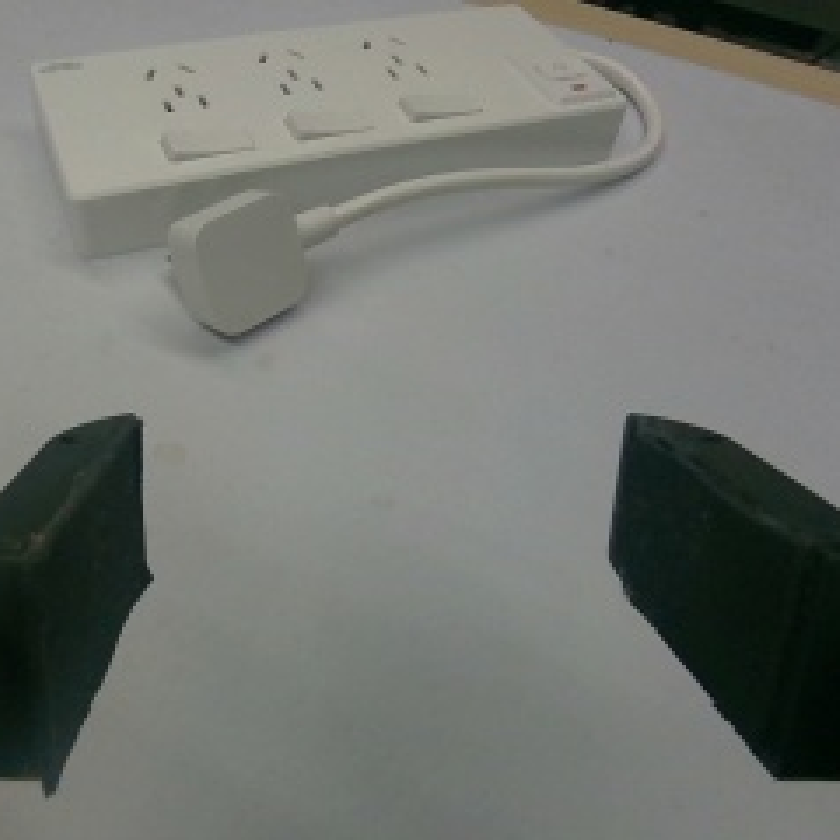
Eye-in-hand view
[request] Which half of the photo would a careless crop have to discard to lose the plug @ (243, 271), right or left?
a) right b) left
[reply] b
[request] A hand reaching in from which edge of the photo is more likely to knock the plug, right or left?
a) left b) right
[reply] a
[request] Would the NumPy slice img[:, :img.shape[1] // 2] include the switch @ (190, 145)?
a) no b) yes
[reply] b
